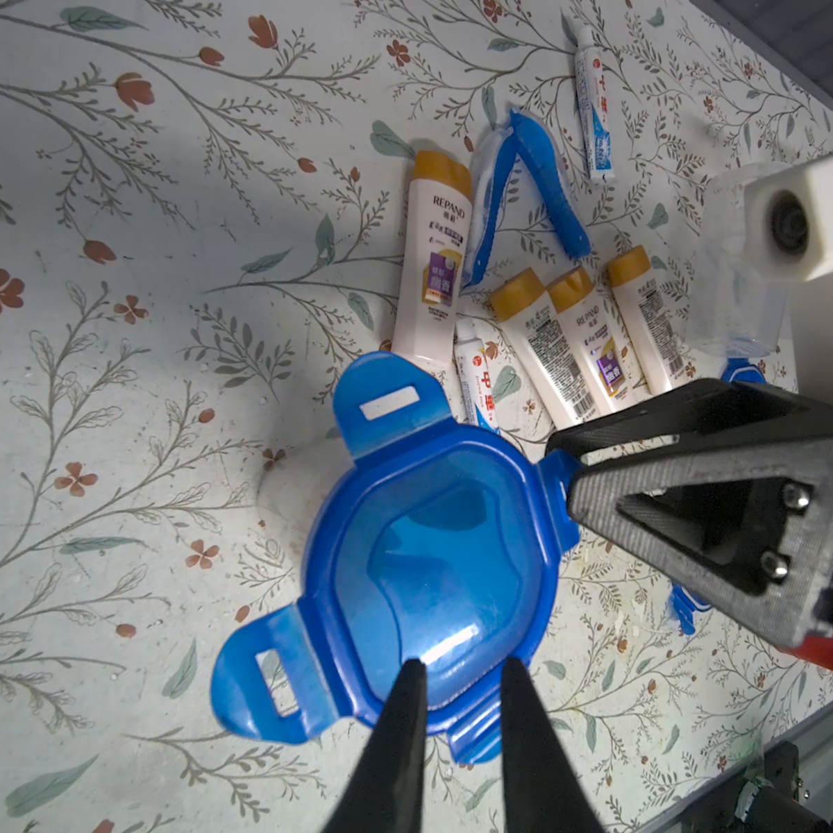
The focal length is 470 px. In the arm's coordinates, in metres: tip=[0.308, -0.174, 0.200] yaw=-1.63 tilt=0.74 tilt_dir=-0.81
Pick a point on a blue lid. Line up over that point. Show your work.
Blue lid: pixel (442, 536)
Going straight down, the gripper lands at: (392, 627)
Error right in the picture ≈ 0.015 m
Error up in the picture ≈ 0.021 m
Picture right, in the arm's axes = (cos(yaw), sin(yaw)) = (cos(-1.63), sin(-1.63)) = (-0.059, -0.998)
Picture up, in the arm's axes = (-sin(yaw), cos(yaw)) = (0.998, -0.059)
Move = error right × picture right + error up × picture up = 0.015 × (-0.059, -0.998) + 0.021 × (0.998, -0.059) = (0.020, -0.016) m
Goal = tip + move = (0.308, -0.174) + (0.020, -0.016) = (0.328, -0.190) m
Distance to move = √(0.020² + (-0.016)²) = 0.026 m
Lined up already (within 0.02 m)? 0.026 ≥ 0.02, so no
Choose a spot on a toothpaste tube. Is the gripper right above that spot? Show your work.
Toothpaste tube: pixel (591, 79)
Going straight down, the gripper lands at: (392, 627)
Error right in the picture ≈ 0.216 m
Error up in the picture ≈ 0.300 m
Picture right, in the arm's axes = (cos(yaw), sin(yaw)) = (cos(-1.63), sin(-1.63)) = (-0.059, -0.998)
Picture up, in the arm's axes = (-sin(yaw), cos(yaw)) = (0.998, -0.059)
Move = error right × picture right + error up × picture up = 0.216 × (-0.059, -0.998) + 0.300 × (0.998, -0.059) = (0.287, -0.233) m
Goal = tip + move = (0.308, -0.174) + (0.287, -0.233) = (0.595, -0.407) m
Distance to move = √(0.287² + (-0.233)²) = 0.370 m
Lined up (within 0.02 m)? 0.370 ≥ 0.02, so no
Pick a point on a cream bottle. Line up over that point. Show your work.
Cream bottle: pixel (521, 302)
Going straight down, the gripper lands at: (392, 627)
Error right in the picture ≈ 0.147 m
Error up in the picture ≈ 0.131 m
Picture right, in the arm's axes = (cos(yaw), sin(yaw)) = (cos(-1.63), sin(-1.63)) = (-0.059, -0.998)
Picture up, in the arm's axes = (-sin(yaw), cos(yaw)) = (0.998, -0.059)
Move = error right × picture right + error up × picture up = 0.147 × (-0.059, -0.998) + 0.131 × (0.998, -0.059) = (0.122, -0.154) m
Goal = tip + move = (0.308, -0.174) + (0.122, -0.154) = (0.430, -0.328) m
Distance to move = √(0.122² + (-0.154)²) = 0.196 m
Lined up already (within 0.02 m)? 0.196 ≥ 0.02, so no
